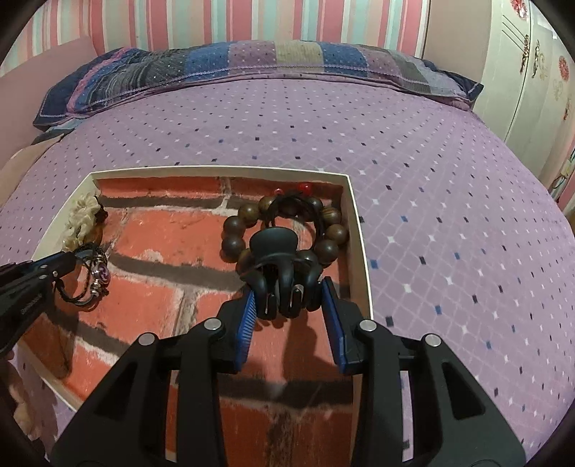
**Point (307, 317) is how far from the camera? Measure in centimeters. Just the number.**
14.7

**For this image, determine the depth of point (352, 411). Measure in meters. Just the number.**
0.101

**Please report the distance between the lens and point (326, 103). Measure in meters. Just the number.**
0.452

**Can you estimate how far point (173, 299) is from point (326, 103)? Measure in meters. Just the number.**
0.491

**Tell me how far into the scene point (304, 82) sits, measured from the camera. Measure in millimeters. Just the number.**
587

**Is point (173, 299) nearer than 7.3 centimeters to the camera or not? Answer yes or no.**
No.

